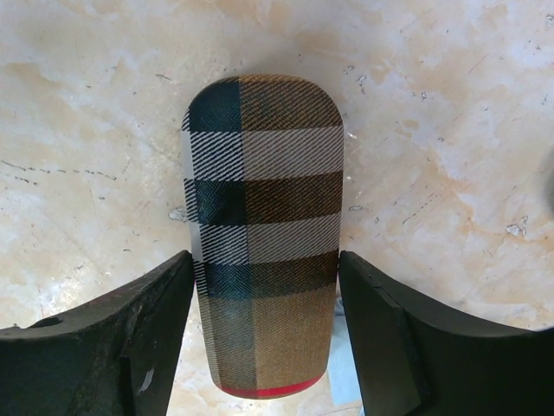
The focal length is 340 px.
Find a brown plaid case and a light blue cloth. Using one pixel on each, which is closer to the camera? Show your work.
Brown plaid case: pixel (264, 134), depth ≈ 11.3 cm
Light blue cloth: pixel (343, 379), depth ≈ 20.4 cm
Compare the depths: 11.3 < 20.4
Closer to the camera: brown plaid case
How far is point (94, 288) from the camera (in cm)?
17.7
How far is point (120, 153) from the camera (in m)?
0.149
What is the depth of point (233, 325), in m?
0.139
